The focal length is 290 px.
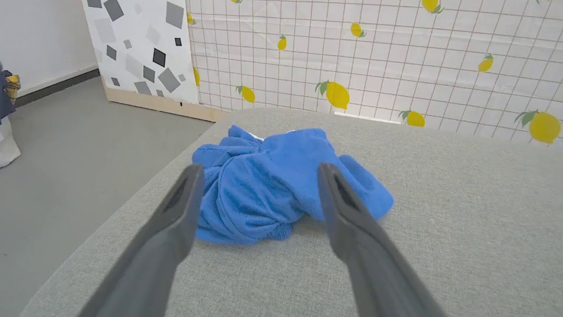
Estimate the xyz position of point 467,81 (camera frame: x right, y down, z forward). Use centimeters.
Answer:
(52.4, -21.9, 86.9)

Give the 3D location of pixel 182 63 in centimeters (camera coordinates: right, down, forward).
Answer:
(-40.0, -38.2, 111.9)

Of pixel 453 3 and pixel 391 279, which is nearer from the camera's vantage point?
pixel 391 279

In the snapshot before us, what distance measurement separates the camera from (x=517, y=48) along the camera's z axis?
0.79 metres

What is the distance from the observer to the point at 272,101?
1.09 metres

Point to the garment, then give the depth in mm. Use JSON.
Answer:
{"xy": [274, 184], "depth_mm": 252}

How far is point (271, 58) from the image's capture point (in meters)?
1.00

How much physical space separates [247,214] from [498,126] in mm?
944

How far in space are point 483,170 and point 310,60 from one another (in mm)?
696

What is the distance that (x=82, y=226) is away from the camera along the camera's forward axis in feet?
2.47

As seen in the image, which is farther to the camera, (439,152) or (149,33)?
(149,33)

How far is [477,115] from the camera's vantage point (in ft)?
2.98

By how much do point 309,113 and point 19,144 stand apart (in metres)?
1.27

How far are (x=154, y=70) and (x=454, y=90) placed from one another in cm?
110.1

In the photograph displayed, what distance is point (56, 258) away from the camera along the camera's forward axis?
65.9 cm

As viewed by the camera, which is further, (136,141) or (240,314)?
(136,141)

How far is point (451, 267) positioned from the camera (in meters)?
0.26

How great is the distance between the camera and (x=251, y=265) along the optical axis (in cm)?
25.4
